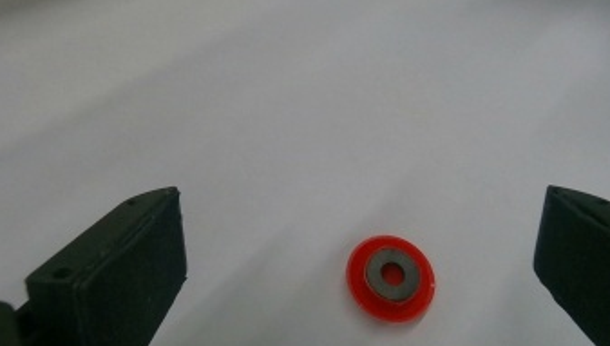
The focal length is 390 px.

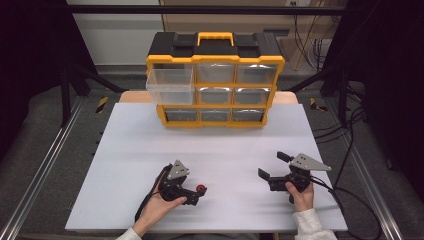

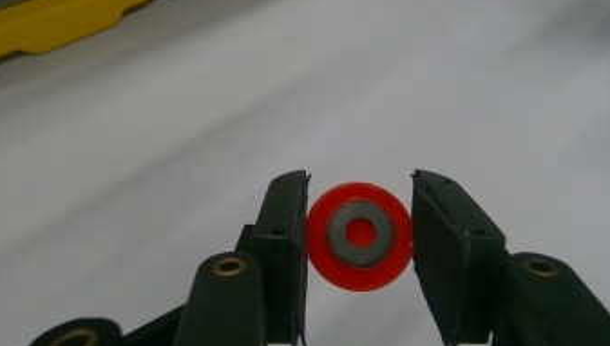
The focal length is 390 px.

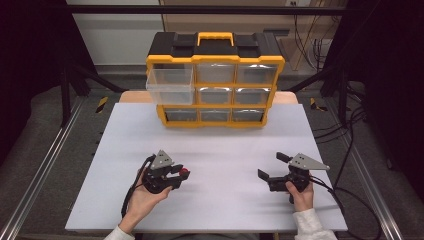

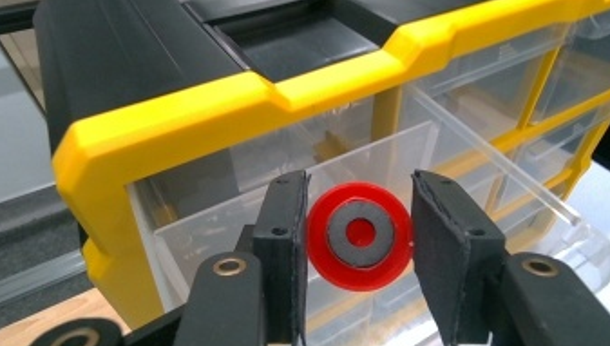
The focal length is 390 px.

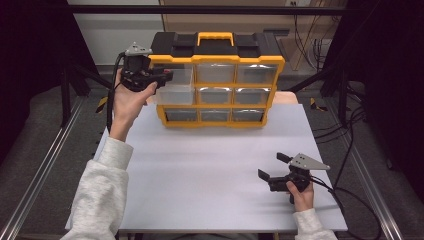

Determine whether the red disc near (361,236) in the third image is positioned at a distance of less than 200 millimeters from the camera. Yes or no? Yes
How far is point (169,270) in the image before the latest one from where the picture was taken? 122 millimeters
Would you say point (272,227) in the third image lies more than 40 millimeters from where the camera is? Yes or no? Yes
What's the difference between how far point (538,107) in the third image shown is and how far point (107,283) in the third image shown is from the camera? 75 millimeters
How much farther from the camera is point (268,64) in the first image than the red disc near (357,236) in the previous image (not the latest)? 101 millimeters
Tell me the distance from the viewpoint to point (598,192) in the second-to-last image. 504 millimeters
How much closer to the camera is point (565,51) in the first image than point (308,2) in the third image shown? 72 millimeters
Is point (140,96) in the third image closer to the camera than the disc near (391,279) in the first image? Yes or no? No
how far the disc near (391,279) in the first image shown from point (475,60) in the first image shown 137 millimeters
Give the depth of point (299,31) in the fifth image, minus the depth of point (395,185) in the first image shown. 29 millimeters
